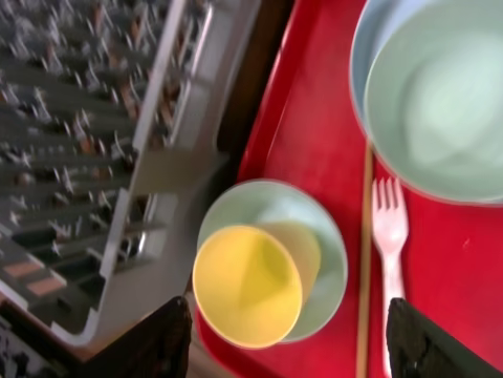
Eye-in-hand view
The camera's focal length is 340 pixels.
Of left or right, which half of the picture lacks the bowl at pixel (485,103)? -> left
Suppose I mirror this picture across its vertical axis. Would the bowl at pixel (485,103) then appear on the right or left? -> left
